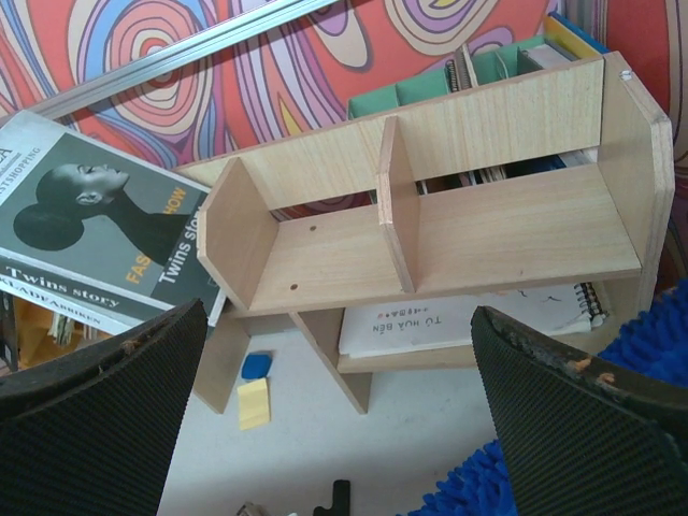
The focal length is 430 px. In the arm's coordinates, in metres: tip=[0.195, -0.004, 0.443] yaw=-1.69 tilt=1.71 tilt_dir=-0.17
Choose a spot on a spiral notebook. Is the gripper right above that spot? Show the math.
Spiral notebook: pixel (404, 327)
Spot straight below the gripper: (445, 501)
Offset right in the image: about -0.030 m
Offset up in the image: about 0.230 m
Image right, in the arm's axes = (cos(yaw), sin(yaw)) = (cos(-1.69), sin(-1.69)) = (-0.119, -0.993)
Image up, in the arm's axes = (-sin(yaw), cos(yaw)) = (0.993, -0.119)
Move = offset right * image right + offset up * image up = -0.030 * (-0.119, -0.993) + 0.230 * (0.993, -0.119) = (0.232, 0.002) m
Goal = tip + move = (0.195, -0.004) + (0.232, 0.002) = (0.427, -0.002) m
Length of the move = sqrt(0.232^2 + 0.002^2) = 0.232 m
Lined up (within 0.02 m)? 0.232 >= 0.02, so no
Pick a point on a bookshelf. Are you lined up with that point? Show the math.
Bookshelf: pixel (588, 223)
Spot straight below the gripper: (445, 501)
Offset right in the image: about 0.167 m
Offset up in the image: about 0.208 m
Image right, in the arm's axes = (cos(yaw), sin(yaw)) = (cos(-1.69), sin(-1.69)) = (-0.119, -0.993)
Image up, in the arm's axes = (-sin(yaw), cos(yaw)) = (0.993, -0.119)
Move = offset right * image right + offset up * image up = 0.167 * (-0.119, -0.993) + 0.208 * (0.993, -0.119) = (0.187, -0.191) m
Goal = tip + move = (0.195, -0.004) + (0.187, -0.191) = (0.382, -0.195) m
Length of the move = sqrt(0.187^2 + (-0.191)^2) = 0.267 m
Lined up (within 0.02 m)? 0.267 >= 0.02, so no
